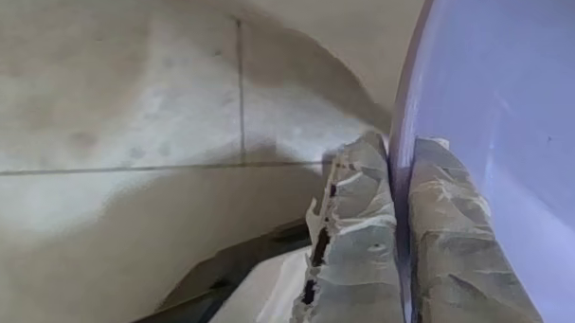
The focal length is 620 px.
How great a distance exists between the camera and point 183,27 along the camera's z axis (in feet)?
2.153

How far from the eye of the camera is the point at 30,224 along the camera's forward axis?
64.5 cm

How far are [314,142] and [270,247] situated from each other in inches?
9.40

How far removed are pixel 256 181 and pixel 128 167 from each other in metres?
0.133

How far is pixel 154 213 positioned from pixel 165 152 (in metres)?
0.066

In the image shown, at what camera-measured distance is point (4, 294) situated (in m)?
0.646

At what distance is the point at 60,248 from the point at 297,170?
10.19 inches

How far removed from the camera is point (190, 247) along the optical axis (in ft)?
2.209

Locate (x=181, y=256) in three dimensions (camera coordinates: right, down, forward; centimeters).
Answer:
(-11.2, 10.2, 67.2)

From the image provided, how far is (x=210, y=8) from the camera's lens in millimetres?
661

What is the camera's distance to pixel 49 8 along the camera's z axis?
63.4cm

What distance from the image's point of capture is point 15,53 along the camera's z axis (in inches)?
24.88

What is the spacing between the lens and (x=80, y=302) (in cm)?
65.8

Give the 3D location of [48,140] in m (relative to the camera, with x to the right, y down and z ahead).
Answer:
(-0.235, -0.020, 0.642)

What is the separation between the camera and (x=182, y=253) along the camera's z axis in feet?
2.205

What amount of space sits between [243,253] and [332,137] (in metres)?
0.254

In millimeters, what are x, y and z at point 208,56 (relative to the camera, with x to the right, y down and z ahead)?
(-80, -109, 663)

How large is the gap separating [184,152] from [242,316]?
0.835 feet
